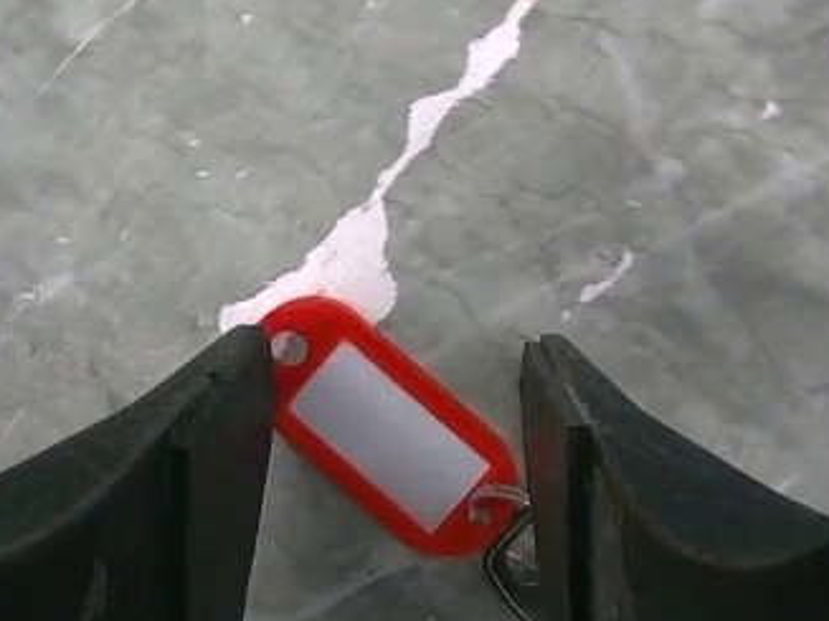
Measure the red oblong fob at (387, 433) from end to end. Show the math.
Actual span ≈ 4.8 cm
Endpoints: (264, 326), (501, 533)
Span in pixels = √((501 − 264)² + (533 − 326)²) = 315 px
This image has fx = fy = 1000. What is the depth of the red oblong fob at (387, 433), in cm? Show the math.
Depth = focal length × actual span ÷ span in pixels = 1000 × 4.8 ÷ 315 = 15.2 cm
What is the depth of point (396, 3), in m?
0.15
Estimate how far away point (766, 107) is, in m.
0.15
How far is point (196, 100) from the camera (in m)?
0.16
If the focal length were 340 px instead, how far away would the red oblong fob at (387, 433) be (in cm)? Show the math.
Depth = focal length × actual span ÷ span in pixels = 340 × 4.8 ÷ 315 = 5.2 cm
